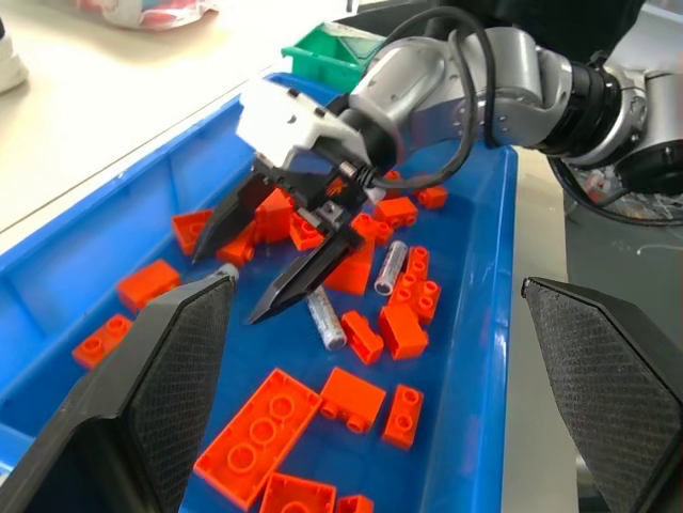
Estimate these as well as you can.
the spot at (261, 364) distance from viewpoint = 22.8 cm.
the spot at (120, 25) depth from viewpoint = 50.2 cm.
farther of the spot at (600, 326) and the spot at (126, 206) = The spot at (126, 206).
